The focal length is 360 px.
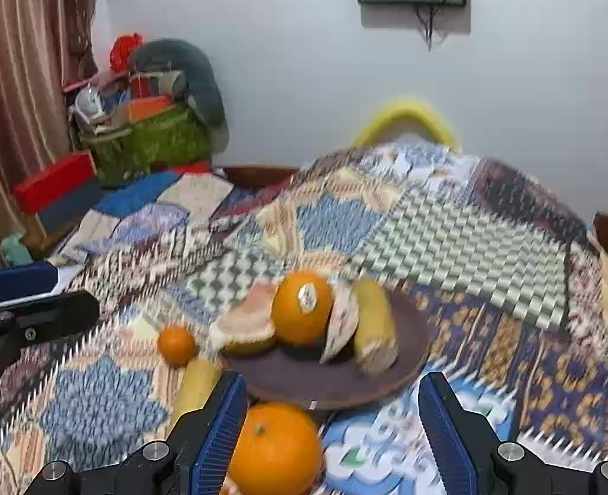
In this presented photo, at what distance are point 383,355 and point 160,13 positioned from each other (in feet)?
6.55

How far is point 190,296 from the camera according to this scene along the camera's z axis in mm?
383

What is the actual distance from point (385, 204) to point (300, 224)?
0.14m

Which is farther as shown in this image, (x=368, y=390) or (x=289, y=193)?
(x=289, y=193)

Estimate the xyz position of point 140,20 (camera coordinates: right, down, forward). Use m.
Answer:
(-0.910, -1.273, 1.585)

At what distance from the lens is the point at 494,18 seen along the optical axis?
99.2cm

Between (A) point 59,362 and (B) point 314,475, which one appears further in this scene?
(A) point 59,362

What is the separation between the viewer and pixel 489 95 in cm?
116.9

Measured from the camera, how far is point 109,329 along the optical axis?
13.20 inches

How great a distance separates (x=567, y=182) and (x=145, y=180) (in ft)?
5.15

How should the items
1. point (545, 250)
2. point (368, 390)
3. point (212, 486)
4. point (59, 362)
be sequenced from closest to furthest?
point (212, 486) → point (368, 390) → point (59, 362) → point (545, 250)

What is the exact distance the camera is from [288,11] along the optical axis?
51.58 inches

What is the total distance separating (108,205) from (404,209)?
86.8cm

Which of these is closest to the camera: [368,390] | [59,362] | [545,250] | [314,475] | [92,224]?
[314,475]

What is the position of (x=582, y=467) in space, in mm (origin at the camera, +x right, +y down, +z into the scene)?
(215, 163, 181)

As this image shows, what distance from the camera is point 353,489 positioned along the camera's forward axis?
0.657ft

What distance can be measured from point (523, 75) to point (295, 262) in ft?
3.95

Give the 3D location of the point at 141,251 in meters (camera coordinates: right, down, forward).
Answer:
(-0.225, 0.001, 0.473)

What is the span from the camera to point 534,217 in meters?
0.49

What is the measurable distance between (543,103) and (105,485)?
150.0 centimetres

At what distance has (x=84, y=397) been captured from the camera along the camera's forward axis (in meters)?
0.27

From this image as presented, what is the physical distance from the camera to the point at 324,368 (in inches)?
11.70

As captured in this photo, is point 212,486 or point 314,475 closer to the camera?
point 212,486
